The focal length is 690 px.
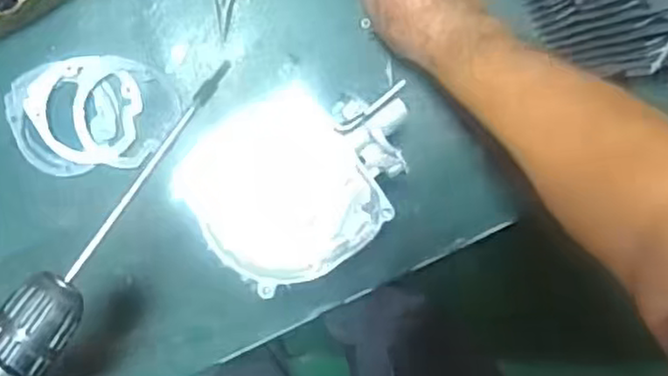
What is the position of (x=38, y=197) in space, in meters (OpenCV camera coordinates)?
(-0.293, 0.010, 0.635)

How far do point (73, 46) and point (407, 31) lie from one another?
1.013 ft

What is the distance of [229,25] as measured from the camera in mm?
638

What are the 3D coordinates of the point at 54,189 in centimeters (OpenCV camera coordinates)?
(-27.5, 0.2, 63.3)

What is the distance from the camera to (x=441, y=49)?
1.731 feet

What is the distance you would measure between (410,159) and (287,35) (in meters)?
0.166

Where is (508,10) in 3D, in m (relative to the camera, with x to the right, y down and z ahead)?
(0.149, -0.163, 0.679)

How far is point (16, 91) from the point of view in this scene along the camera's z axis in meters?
0.620

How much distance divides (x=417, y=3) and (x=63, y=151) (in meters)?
0.339

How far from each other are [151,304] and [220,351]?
0.270ft

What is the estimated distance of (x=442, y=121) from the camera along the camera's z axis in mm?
680

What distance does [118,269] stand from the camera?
65.7 centimetres

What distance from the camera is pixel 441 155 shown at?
684mm

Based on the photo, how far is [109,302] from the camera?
2.166 ft

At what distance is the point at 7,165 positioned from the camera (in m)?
0.627

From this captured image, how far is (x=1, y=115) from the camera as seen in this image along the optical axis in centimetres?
62.0
